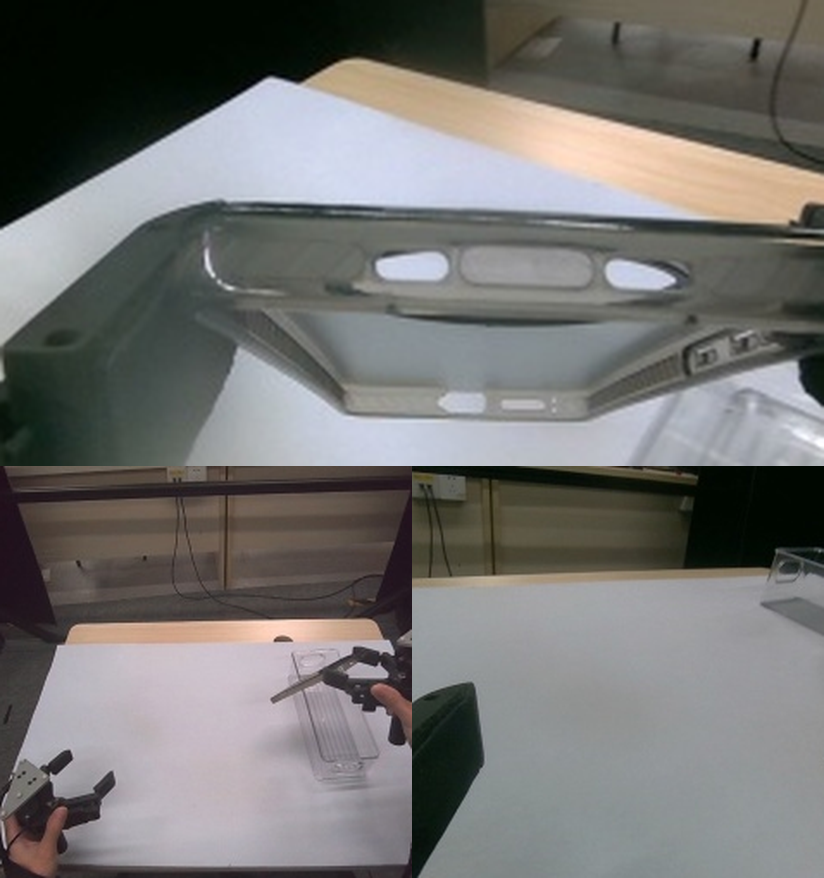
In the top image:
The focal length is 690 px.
Q: I want to know how far the case near (522, 291) is from the camera.
A: approx. 7.6 cm
Q: How far off is the surface at (513, 168) from whoever took this picture?
A: approx. 49.3 cm
Q: Give me the depth of the surface at (64, 257).
A: approx. 53.3 cm
Q: Camera-to-surface at (524, 143) range?
A: approx. 56.0 cm
Q: If you stretched a string from the case near (522, 291) straight to the surface at (524, 143), how long would it be?
A: approx. 49.8 cm
Q: Hey, which is nearer the camera, the surface at (696, 174) or the surface at (595, 58)?
A: the surface at (696, 174)
Q: Which object lies further away from the lens, the surface at (793, 171) or the surface at (787, 140)?
A: the surface at (787, 140)
